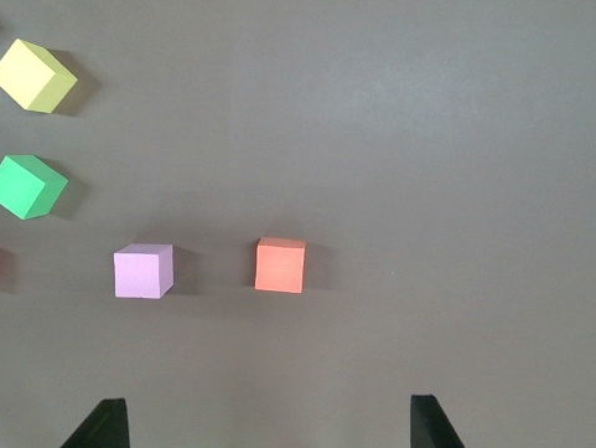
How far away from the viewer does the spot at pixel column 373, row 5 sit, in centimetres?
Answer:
It's roughly 62.6 centimetres from the lens.
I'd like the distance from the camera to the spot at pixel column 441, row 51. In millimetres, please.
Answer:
Maybe 631 millimetres.
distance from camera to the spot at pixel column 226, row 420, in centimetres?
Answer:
Approximately 73.0 centimetres.
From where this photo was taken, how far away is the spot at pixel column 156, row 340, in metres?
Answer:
Roughly 0.714 metres.
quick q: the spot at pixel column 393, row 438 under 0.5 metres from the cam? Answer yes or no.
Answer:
No
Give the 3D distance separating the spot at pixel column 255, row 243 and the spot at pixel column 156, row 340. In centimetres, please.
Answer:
Just about 21.2 centimetres.
